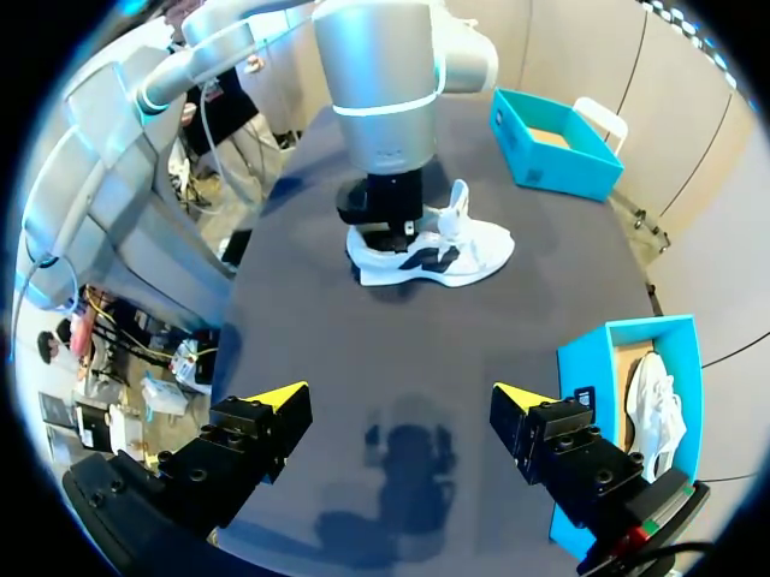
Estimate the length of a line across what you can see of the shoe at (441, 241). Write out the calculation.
Actual size ≈ 24.7 cm
Edges: (360, 277), (487, 222)
Size in pixels = √((487 - 360)² + (277 - 222)²) = 138 px
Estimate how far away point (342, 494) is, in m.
0.300
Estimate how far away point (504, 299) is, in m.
0.424
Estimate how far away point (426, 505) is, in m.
0.289
